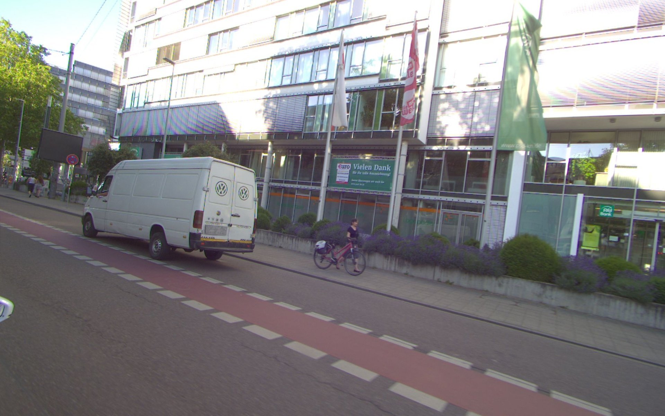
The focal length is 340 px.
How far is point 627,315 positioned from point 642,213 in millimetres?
11043

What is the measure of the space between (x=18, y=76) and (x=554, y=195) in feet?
203

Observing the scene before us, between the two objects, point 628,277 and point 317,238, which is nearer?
point 628,277

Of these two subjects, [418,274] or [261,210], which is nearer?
[261,210]

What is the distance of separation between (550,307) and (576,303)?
615mm

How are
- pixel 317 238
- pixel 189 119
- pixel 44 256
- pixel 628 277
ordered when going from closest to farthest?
pixel 44 256, pixel 628 277, pixel 317 238, pixel 189 119

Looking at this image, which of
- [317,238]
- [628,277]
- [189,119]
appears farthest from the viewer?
[189,119]

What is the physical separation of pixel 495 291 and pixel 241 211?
731 centimetres

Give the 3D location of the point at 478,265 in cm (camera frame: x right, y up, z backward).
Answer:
(419, -135, -988)

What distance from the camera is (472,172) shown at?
87.6ft

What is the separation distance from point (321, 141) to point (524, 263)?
1727cm

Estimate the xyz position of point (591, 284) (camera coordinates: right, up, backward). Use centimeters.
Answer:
(644, -162, -854)

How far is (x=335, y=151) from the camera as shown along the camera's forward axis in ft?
81.2

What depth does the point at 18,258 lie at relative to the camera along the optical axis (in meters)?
6.87

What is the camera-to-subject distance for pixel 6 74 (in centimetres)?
4365

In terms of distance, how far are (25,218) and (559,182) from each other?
1030 inches

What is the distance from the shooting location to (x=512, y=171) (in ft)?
59.1

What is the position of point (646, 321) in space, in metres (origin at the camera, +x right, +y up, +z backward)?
(7.24, -2.31, -7.92)

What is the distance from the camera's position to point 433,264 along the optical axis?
10.5m

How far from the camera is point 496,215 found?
61.5 feet

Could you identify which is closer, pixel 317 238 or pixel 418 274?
pixel 418 274

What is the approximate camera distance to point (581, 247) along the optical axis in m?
16.8

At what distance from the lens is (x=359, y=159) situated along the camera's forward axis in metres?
22.5
